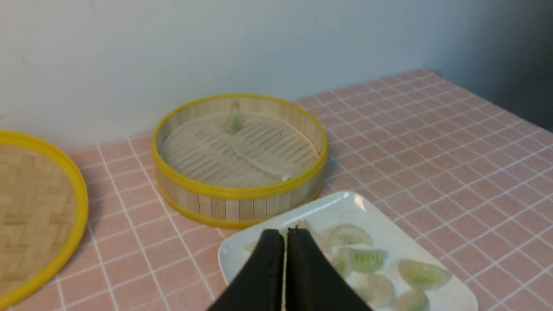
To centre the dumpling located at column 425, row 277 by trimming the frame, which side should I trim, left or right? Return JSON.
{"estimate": "left"}

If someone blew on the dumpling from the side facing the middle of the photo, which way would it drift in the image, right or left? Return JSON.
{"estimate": "right"}

